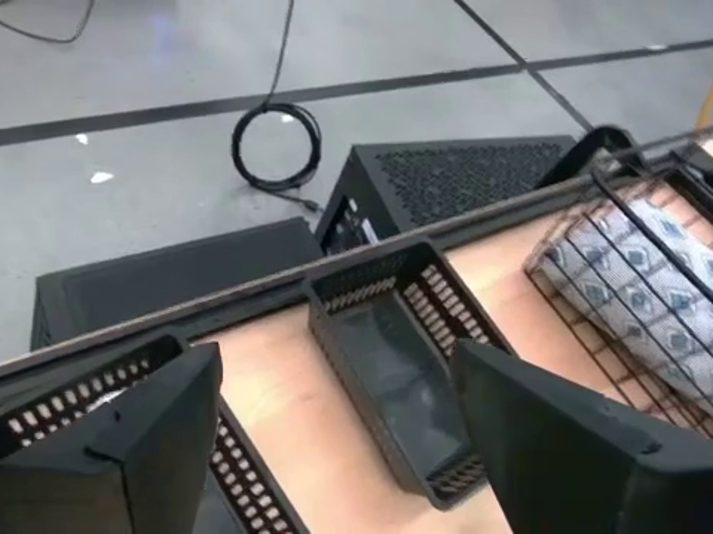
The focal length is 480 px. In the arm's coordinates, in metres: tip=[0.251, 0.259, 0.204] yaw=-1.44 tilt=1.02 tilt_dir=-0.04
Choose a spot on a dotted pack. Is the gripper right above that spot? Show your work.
Dotted pack: pixel (646, 267)
Spot straight below the gripper: (216, 518)
Gap right in the image ≈ 0.308 m
Gap up in the image ≈ 0.177 m
Image right, in the arm's axes = (cos(yaw), sin(yaw)) = (cos(-1.44), sin(-1.44)) = (0.130, -0.991)
Image up, in the arm's axes = (-sin(yaw), cos(yaw)) = (0.991, 0.130)
Move = gap right · image right + gap up · image up = 0.308 · (0.130, -0.991) + 0.177 · (0.991, 0.130) = (0.215, -0.282) m
Goal = tip + move = (0.251, 0.259) + (0.215, -0.282) = (0.466, -0.023) m
Distance to move = √(0.215² + (-0.282)²) = 0.355 m
Lined up (within 0.02 m)? 0.355 ≥ 0.02, so no
